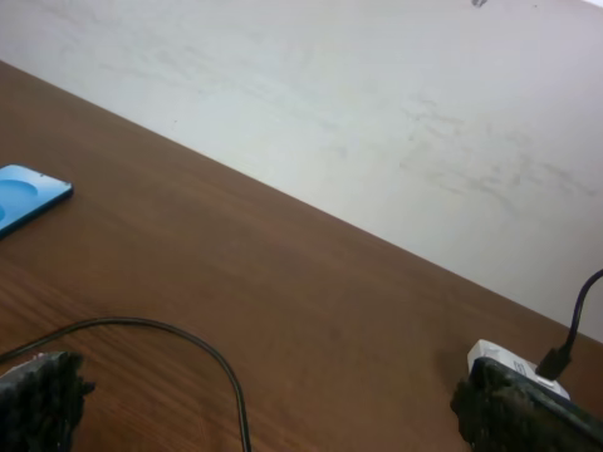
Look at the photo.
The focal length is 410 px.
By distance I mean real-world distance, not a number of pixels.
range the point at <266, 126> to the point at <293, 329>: 34.9 cm.
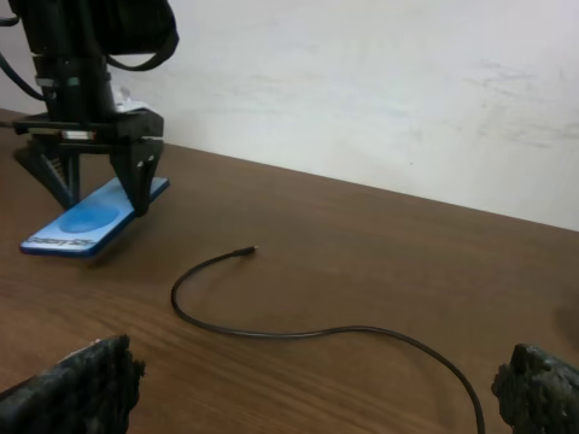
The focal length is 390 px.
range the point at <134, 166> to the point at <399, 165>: 39.6 cm.
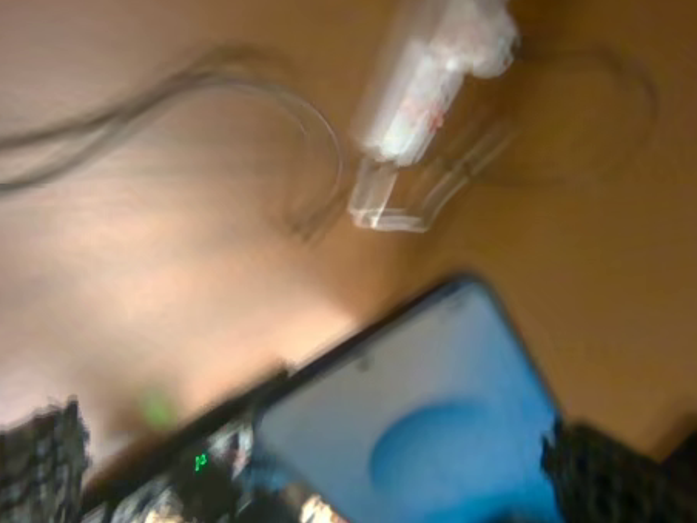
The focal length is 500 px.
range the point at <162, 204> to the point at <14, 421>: 16.8 cm.
